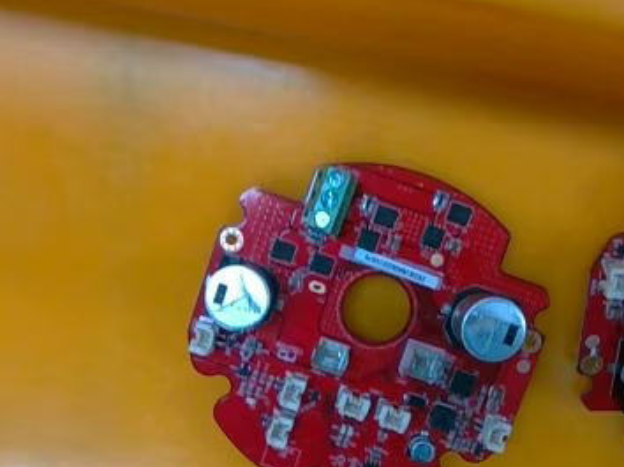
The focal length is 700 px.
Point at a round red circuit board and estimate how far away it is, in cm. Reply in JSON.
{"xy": [268, 303], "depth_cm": 16.7}
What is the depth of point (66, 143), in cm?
18.2
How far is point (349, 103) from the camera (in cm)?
17.5
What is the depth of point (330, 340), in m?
0.184
